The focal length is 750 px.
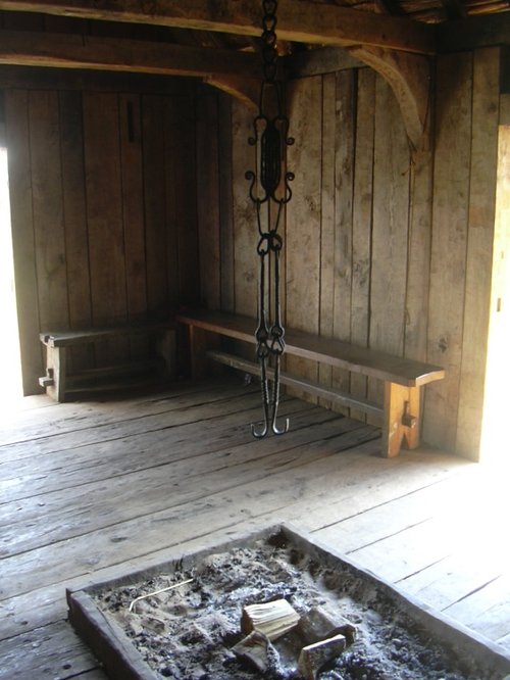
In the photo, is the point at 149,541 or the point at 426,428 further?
the point at 426,428

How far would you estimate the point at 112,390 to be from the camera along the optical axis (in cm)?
554

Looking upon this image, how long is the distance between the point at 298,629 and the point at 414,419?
204 cm

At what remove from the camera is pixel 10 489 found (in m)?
3.82

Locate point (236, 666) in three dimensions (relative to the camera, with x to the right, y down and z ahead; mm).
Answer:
(-58, 997, 2305)

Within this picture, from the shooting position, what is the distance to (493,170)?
12.6 feet

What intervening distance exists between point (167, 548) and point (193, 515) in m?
0.35

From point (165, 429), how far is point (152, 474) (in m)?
0.73

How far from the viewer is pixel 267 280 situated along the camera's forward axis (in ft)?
17.7

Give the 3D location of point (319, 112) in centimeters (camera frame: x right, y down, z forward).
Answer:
(41, -143, 474)

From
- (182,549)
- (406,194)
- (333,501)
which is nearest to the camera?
(182,549)

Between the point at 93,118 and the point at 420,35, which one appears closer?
the point at 420,35

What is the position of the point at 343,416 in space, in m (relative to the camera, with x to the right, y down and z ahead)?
(0.58, 0.50, 4.91)

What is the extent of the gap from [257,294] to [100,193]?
53.7 inches

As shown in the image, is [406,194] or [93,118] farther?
[93,118]

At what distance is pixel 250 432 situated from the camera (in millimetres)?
4629

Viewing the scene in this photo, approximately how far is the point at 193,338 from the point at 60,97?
6.41ft

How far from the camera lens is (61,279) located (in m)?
5.47

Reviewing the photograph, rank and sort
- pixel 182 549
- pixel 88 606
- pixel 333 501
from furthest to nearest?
pixel 333 501 → pixel 182 549 → pixel 88 606

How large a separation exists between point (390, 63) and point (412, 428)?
1.97 meters

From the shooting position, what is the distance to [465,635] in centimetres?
229

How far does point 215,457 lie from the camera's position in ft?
13.9

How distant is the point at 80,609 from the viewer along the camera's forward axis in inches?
99.3
